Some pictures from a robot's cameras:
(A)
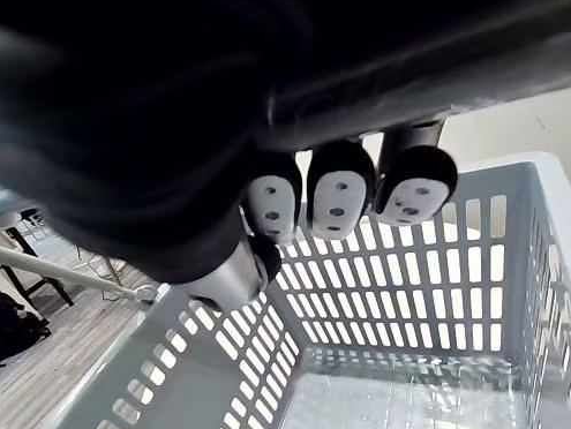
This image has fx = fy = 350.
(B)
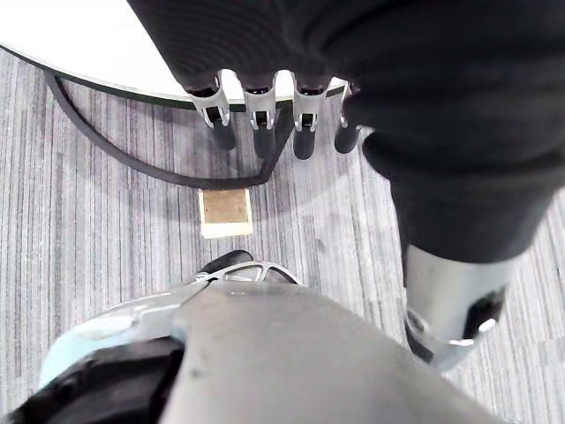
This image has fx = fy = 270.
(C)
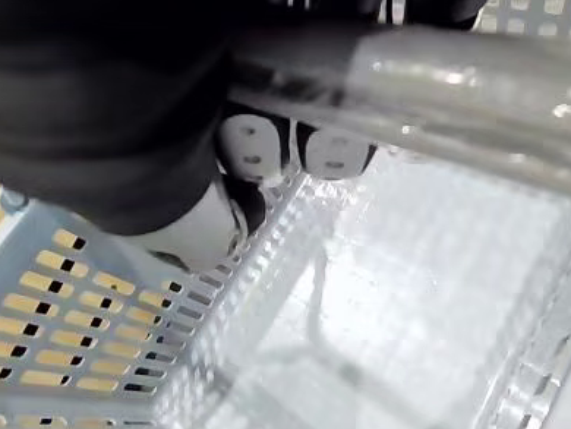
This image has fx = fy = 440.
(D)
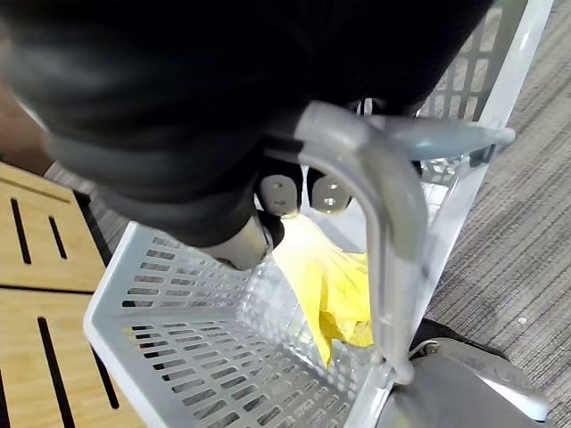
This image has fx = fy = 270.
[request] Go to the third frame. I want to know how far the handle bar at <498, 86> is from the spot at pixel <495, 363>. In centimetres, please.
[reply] 29.7 centimetres
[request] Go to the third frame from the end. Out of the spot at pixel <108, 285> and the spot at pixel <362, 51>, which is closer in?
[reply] the spot at pixel <362, 51>
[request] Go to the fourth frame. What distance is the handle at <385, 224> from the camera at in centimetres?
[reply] 6.9 centimetres
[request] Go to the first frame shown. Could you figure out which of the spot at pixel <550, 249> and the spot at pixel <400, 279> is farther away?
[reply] the spot at pixel <400, 279>
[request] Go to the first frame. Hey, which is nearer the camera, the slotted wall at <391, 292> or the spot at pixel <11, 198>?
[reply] the spot at pixel <11, 198>
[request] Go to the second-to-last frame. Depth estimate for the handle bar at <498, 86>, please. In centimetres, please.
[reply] 5.5 centimetres
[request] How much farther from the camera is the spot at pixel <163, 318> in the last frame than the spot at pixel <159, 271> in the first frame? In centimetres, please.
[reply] 21.7 centimetres
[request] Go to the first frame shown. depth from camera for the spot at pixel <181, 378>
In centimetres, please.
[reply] 26.2 centimetres
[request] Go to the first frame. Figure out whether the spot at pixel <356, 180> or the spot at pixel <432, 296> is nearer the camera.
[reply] the spot at pixel <356, 180>
